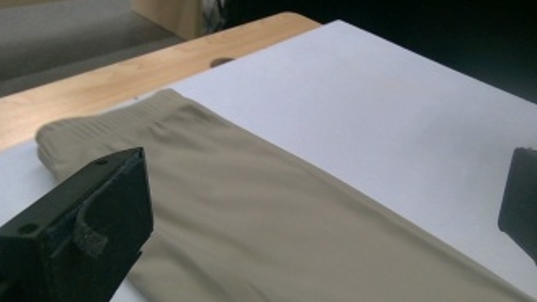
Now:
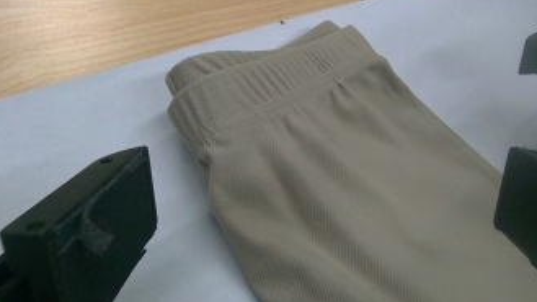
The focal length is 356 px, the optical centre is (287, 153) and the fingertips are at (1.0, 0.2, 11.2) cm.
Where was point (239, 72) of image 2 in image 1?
[74, 126]
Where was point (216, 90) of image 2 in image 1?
[58, 137]
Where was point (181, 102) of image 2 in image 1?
[40, 147]
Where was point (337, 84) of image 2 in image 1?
[154, 122]
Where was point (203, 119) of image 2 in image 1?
[50, 153]
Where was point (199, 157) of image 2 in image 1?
[52, 173]
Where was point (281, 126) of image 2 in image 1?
[105, 149]
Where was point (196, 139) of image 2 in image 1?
[49, 164]
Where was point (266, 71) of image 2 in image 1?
[95, 122]
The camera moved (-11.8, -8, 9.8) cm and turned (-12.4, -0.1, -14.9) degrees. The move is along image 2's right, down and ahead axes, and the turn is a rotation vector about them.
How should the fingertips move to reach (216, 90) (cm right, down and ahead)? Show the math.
Same point in image 1: (58, 137)
Lens distortion: small
With the camera's turn undone = (58, 137) rotated by (12.4, 0.1, 14.9) degrees = (69, -4)
Disparity in x = 69 - 216 = -147 px
Pixels from centre = 69 - 287 = -218 px
Depth = (focal length * move right - pixels from centre * move ahead) / disparity = (356 * (-11.8) - (-218) * 9.8) / (-147) = (-4200.8 - (-2136.4)) / (-147) = -2064.4 / (-147) = 14.0 cm
Right of the camera = (x - centre x) * depth / focal length = (216 - 287) * 14.0 / 356 = -2.8 cm
Down from the camera = (y - centre y) * depth / focal length = (90 - 153) * 14.0 / 356 = -2.5 cm
Offset = (right, down, depth) - fingertips = (-2.8, -2.5, 14.0) - (1.0, 0.2, 11.2) = (-3.8, -2.7, 2.8) cm
Between the fingers? no
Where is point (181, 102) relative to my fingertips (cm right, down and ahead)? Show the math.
Same point in image 1: (40, 147)
Lens distortion: small
With the camera's turn undone = (40, 147) rotated by (12.4, 0.1, 14.9) degrees = (50, 2)
Disparity in x = 50 - 181 = -131 px
Pixels from centre = 50 - 287 = -237 px
Depth = (focal length * move right - pixels from centre * move ahead) / disparity = (356 * (-11.8) - (-237) * 9.8) / (-131) = (-4200.8 - (-2322.6)) / (-131) = -1878.2 / (-131) = 14.3 cm
Right of the camera = (x - centre x) * depth / focal length = (181 - 287) * 14.3 / 356 = -4.3 cm
Down from the camera = (y - centre y) * depth / focal length = (102 - 153) * 14.3 / 356 = -2.0 cm
Offset = (right, down, depth) - fingertips = (-4.3, -2.0, 14.3) - (1.0, 0.2, 11.2) = (-5.3, -2.2, 3.1) cm
Between the fingers? no
